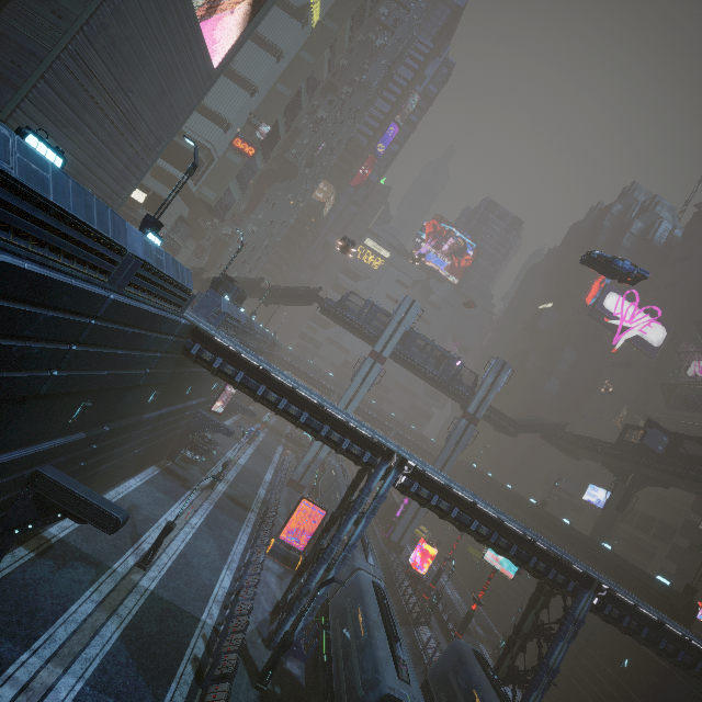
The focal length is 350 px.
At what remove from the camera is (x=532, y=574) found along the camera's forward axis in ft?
66.9

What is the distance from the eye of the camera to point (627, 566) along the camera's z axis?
1254 inches

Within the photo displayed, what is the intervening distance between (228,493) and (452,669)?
20.8 meters

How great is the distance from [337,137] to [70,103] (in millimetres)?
58170

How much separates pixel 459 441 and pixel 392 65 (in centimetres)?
7927

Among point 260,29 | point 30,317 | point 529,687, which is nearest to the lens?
point 30,317

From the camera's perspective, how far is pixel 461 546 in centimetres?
5219

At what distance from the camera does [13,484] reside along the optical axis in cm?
1198

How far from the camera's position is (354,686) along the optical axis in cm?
1716

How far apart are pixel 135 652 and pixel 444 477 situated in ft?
54.3

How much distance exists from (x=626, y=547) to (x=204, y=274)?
79663 mm

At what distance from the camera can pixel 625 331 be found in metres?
59.5

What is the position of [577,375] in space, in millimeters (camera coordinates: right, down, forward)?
(48721, 5309, 75500)

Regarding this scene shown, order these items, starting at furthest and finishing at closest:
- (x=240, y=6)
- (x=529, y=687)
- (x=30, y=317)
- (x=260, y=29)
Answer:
(x=260, y=29) > (x=240, y=6) > (x=529, y=687) > (x=30, y=317)

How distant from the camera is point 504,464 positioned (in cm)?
7756

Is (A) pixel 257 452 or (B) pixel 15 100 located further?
(A) pixel 257 452

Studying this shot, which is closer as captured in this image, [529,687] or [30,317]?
[30,317]

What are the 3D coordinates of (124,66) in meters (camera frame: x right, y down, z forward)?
(-12.31, -15.47, 19.08)

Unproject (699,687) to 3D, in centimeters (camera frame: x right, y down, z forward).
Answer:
(2302, 2222, 2320)

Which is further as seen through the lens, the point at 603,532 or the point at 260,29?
the point at 260,29

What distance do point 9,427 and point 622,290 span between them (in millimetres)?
99302

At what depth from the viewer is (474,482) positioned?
192 feet

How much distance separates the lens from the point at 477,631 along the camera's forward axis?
35.5 metres
